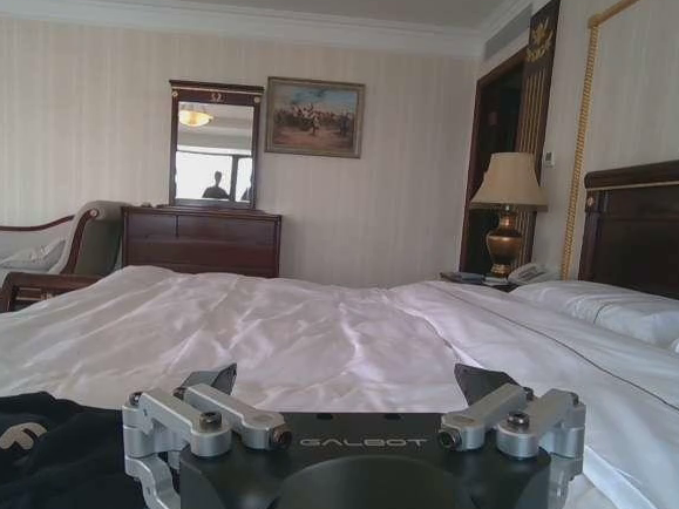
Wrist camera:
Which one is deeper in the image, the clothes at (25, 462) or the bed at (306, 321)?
The bed.
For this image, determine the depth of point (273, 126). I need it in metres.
3.74 m.
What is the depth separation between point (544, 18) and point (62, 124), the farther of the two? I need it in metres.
0.72 m.
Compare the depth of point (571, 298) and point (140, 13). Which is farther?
Point (140, 13).
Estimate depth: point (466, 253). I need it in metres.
3.87 m.
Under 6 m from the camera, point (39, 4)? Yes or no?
Yes.
